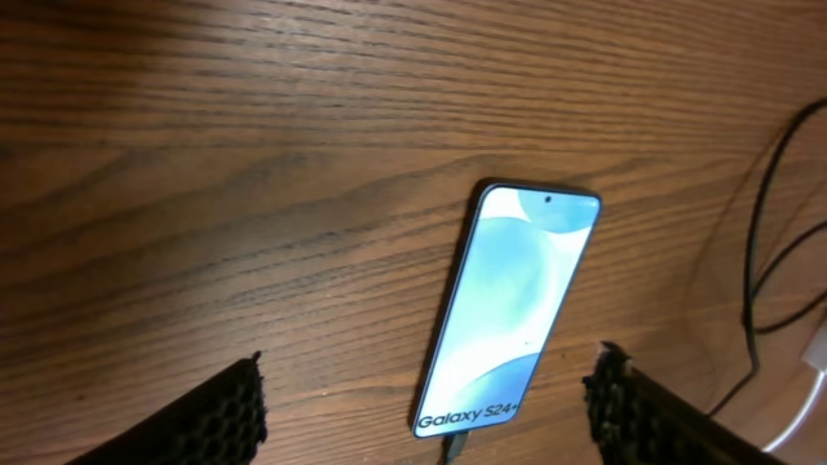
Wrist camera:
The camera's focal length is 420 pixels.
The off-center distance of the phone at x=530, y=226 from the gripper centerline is 5.7 cm to the right.
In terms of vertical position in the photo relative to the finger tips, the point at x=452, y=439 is further down.
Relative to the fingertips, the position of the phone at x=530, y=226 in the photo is higher.
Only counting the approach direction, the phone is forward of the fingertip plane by 11.5 cm.
